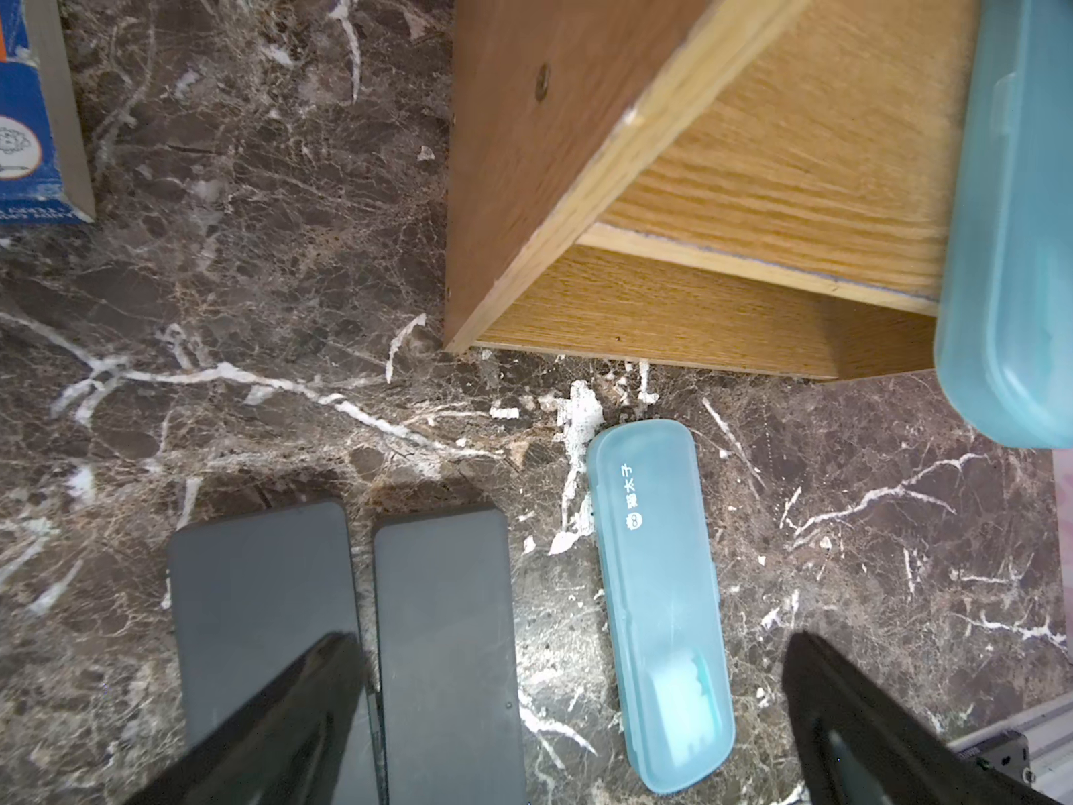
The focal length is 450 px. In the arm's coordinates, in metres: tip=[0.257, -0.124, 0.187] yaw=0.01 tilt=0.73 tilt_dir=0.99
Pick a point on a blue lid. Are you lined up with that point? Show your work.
Blue lid: pixel (641, 462)
Going straight down, the gripper lands at: (440, 542)
Gap right in the picture ~ 0.124 m
Gap up in the picture ~ 0.036 m
Picture right, in the arm's axes = (cos(yaw), sin(yaw)) = (cos(0.01), sin(0.01)) = (1.000, 0.010)
Picture up, in the arm's axes = (-sin(yaw), cos(yaw)) = (-0.010, 1.000)
Move = gap right * picture right + gap up * picture up = 0.124 * (1.000, 0.010) + 0.036 * (-0.010, 1.000) = (0.124, 0.037) m
New position = tip + move = (0.257, -0.124) + (0.124, 0.037) = (0.381, -0.087) m
Length of the move = sqrt(0.124**2 + 0.037**2) = 0.129 m
Lined up (within 0.02 m)? 0.129 >= 0.02, so no
